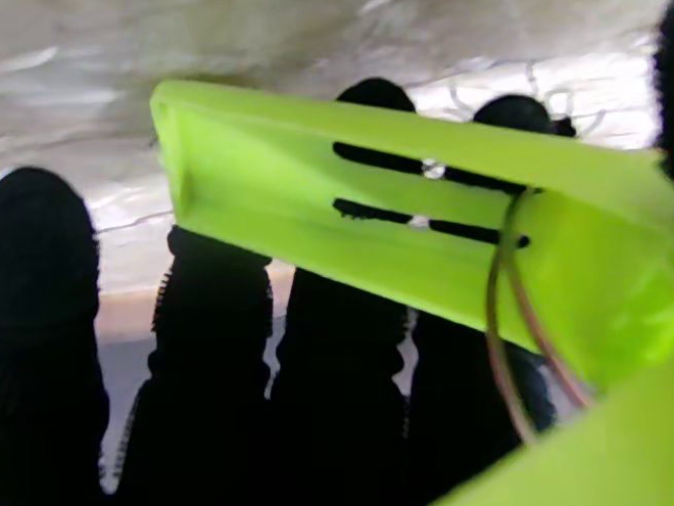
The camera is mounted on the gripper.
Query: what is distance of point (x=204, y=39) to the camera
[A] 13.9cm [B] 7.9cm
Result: B
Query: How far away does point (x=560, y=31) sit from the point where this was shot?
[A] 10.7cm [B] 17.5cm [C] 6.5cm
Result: A
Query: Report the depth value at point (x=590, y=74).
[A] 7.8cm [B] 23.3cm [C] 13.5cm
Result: C
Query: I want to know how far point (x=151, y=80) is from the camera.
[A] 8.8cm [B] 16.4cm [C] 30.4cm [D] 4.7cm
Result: A
